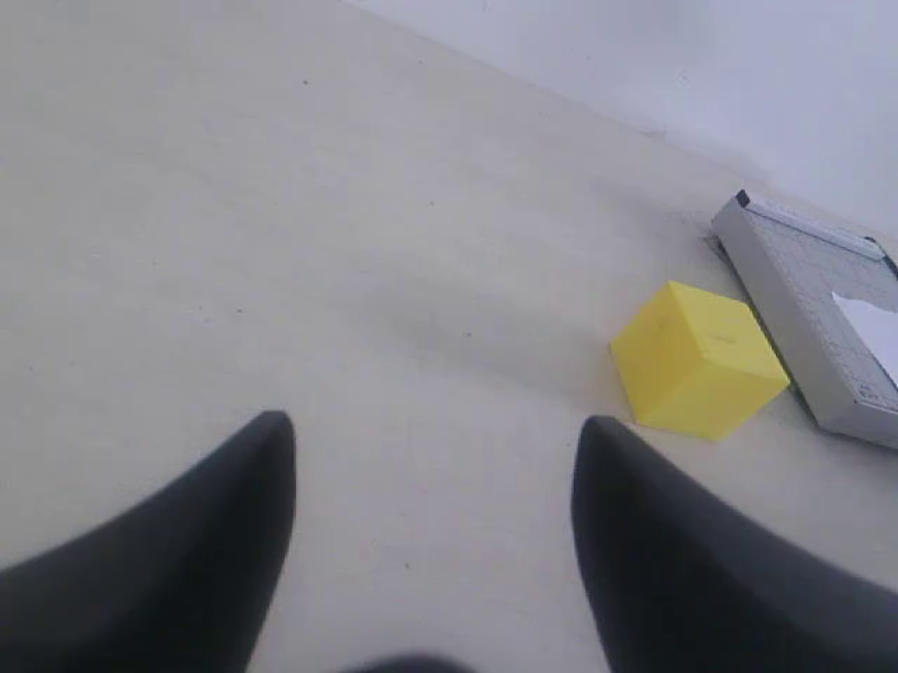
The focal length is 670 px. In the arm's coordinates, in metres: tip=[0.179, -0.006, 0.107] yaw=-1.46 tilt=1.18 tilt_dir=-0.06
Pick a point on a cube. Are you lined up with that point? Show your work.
Cube: pixel (698, 359)
Spot straight below the gripper: below the picture
Error right in the picture ≈ 0.190 m
Error up in the picture ≈ 0.165 m
Picture right, in the arm's axes = (cos(yaw), sin(yaw)) = (cos(-1.46), sin(-1.46)) = (0.111, -0.994)
Picture up, in the arm's axes = (-sin(yaw), cos(yaw)) = (0.994, 0.111)
Move = error right * picture right + error up * picture up = 0.190 * (0.111, -0.994) + 0.165 * (0.994, 0.111) = (0.185, -0.171) m
New position = tip + move = (0.179, -0.006) + (0.185, -0.171) = (0.364, -0.177) m
Length of the move = sqrt(0.185^2 + (-0.171)^2) = 0.252 m
Lined up (within 0.02 m)? 0.252 >= 0.02, so no
